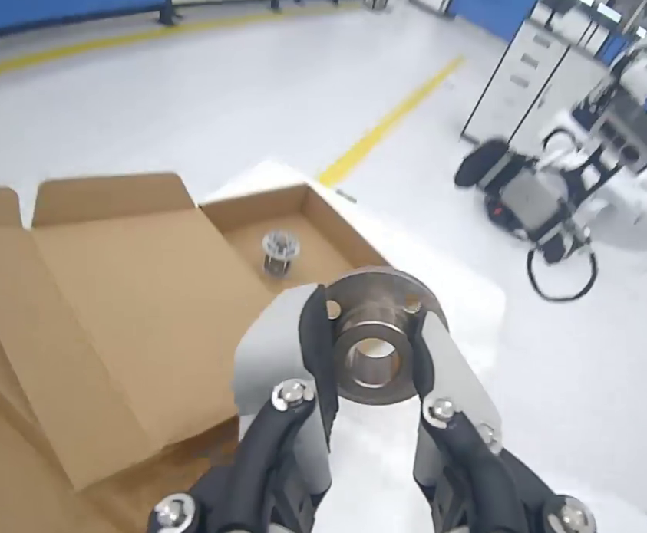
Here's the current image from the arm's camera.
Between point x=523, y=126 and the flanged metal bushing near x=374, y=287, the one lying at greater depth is point x=523, y=126.
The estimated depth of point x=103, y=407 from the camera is 0.31 meters.
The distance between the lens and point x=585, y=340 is 1.68 meters.
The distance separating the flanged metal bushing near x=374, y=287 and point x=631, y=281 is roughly 2.84 meters.
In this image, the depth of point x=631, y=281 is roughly 2.18 meters.
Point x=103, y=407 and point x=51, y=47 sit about 2.34 meters from each other.
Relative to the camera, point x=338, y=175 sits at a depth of 1.97 meters.
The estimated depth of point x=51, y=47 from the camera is 1.95 meters.
